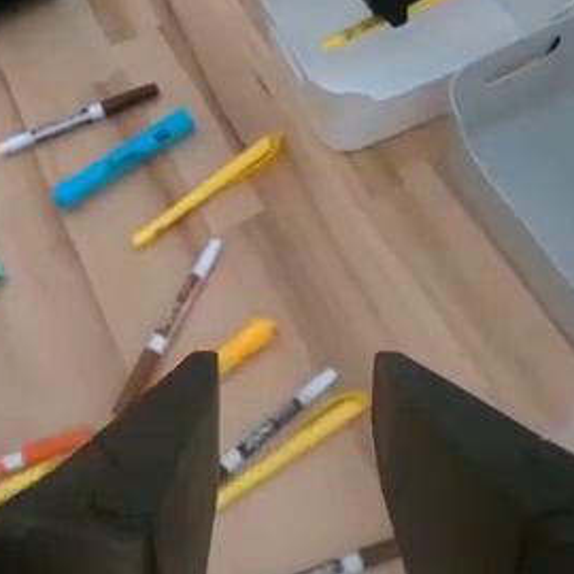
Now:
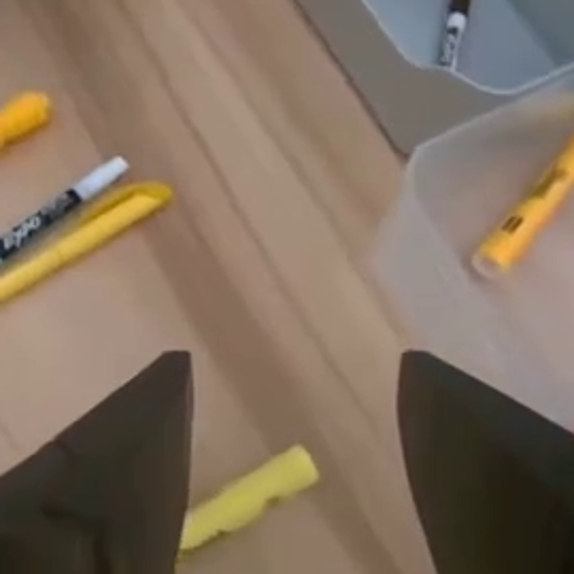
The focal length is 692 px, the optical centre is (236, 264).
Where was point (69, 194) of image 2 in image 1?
[293, 402]
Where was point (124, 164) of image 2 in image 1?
[334, 374]
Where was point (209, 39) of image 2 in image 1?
[399, 254]
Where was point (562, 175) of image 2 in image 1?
out of view
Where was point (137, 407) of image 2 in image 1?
on the gripper
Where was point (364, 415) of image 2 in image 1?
out of view
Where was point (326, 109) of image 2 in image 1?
[505, 312]
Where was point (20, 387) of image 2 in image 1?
[262, 564]
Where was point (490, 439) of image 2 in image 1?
on the gripper
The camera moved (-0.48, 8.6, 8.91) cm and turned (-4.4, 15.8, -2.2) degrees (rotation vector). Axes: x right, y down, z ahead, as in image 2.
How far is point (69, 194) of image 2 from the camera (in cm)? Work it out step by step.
Match in image 1: (293, 402)
Lens distortion: small
With the camera's turn undone = (293, 402) rotated by (4.4, -15.8, 2.2) degrees = (96, 347)
Parallax in y = 347 - 194 = 153 px
Pixels from centre = 347 - 264 = 83 px
Depth = (focal length * move down - pixels from centre * move ahead) / parallax = (692 * 8.6 - 83 * 8.91) / 153 = (5951.2 - 739.53) / 153 = 5211.67 / 153 = 34.1 cm
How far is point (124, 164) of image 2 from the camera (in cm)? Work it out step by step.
Match in image 1: (334, 374)
Lens distortion: small
With the camera's turn undone = (334, 374) rotated by (4.4, -15.8, 2.2) degrees = (139, 320)
Parallax in y = 320 - 164 = 156 px
Pixels from centre = 320 - 264 = 56 px
Depth = (focal length * move down - pixels from centre * move ahead) / parallax = (692 * 8.6 - 56 * 8.91) / 156 = (5951.2 - 498.96) / 156 = 5452.24 / 156 = 35.0 cm
